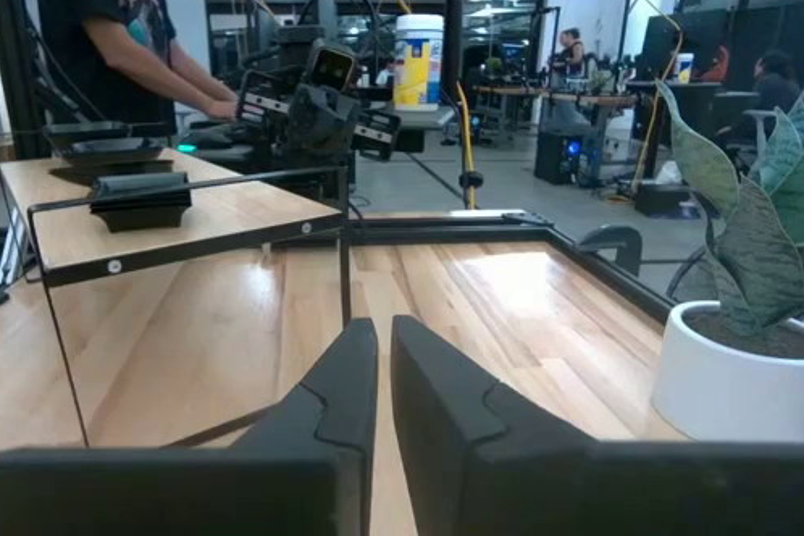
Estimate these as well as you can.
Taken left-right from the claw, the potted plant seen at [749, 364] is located 25.4 cm right.
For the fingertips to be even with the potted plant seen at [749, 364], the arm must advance 18.9 cm.
